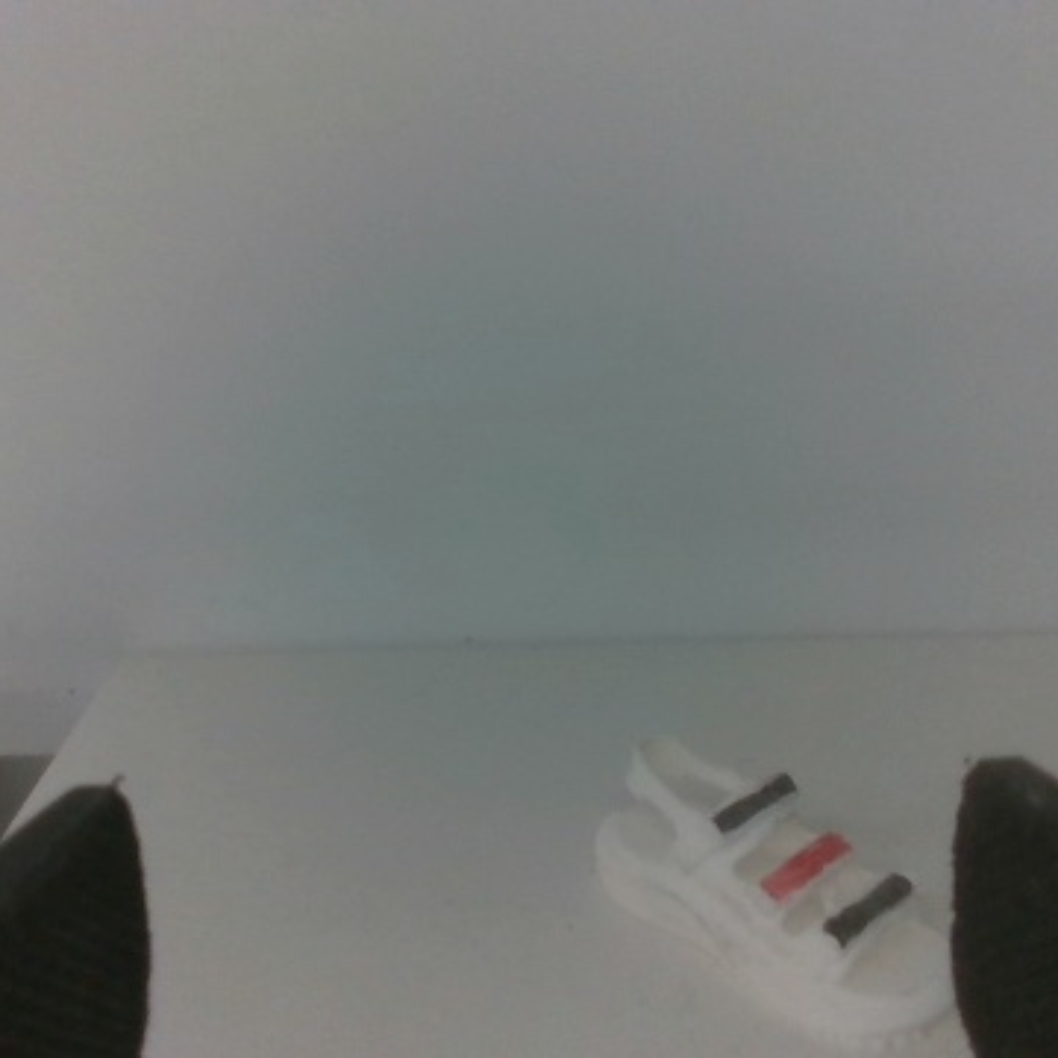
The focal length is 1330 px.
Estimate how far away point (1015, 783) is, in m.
0.107
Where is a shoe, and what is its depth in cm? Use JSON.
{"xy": [777, 924], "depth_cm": 39.7}
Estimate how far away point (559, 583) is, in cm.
66.7
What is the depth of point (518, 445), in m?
0.638
